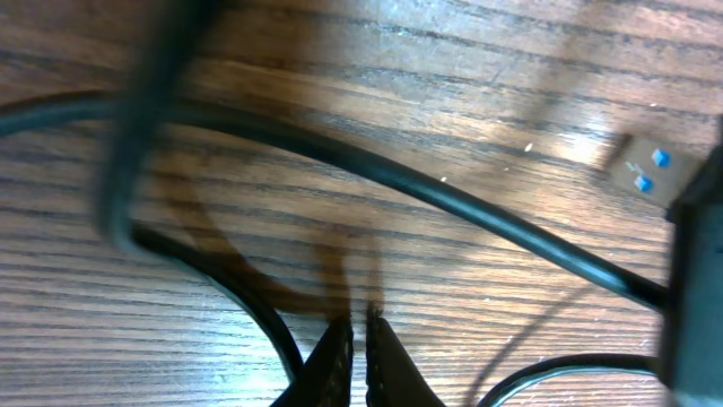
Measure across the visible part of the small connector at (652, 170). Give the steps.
True span ≈ 1.4 cm
Endpoints: (640, 197), (665, 145)
Span in pixels = √((665 - 640)² + (197 - 145)²) = 58 px
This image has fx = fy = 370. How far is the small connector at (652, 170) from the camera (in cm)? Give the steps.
Distance from the camera = focal length × true span / span in pixels = 370 × 1.4 / 58 = 8.9 cm
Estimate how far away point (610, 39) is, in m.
0.069
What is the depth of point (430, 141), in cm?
7.3
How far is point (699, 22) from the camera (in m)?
0.071
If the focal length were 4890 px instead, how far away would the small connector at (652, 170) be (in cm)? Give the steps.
Distance from the camera = focal length × true span / span in pixels = 4890 × 1.4 / 58 = 118.0 cm
